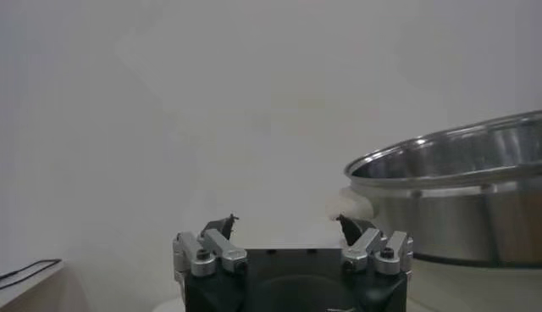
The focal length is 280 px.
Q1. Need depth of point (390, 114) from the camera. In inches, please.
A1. About 26.0 inches.

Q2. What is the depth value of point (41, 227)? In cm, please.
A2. It's roughly 61.7 centimetres from the lens.

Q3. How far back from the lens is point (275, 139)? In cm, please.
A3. 64.4 centimetres, roughly.

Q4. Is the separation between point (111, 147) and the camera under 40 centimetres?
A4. No.

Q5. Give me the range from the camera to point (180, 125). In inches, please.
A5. About 24.5 inches.

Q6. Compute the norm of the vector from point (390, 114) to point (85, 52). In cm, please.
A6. Close to 69.4 centimetres.

